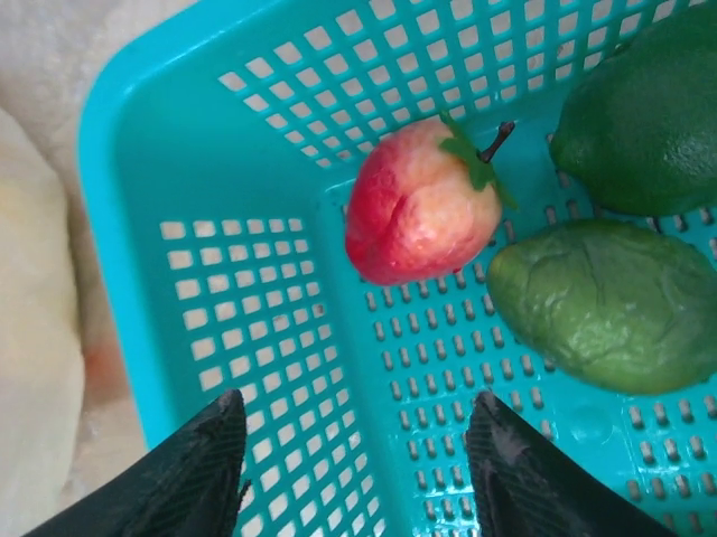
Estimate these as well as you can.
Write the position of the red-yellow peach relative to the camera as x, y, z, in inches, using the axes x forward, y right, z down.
(6.3, 0.9, -0.8)
